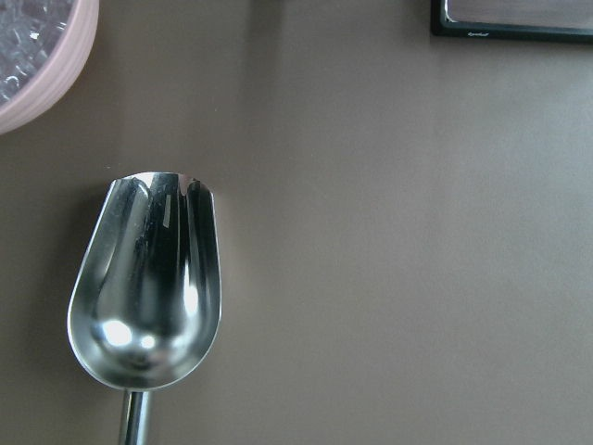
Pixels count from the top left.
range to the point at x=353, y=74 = 32.8 cm
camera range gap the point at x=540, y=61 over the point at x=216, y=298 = 4.5 cm
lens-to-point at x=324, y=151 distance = 32.7 cm
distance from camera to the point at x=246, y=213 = 32.3 cm
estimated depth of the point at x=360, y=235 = 33.1 cm
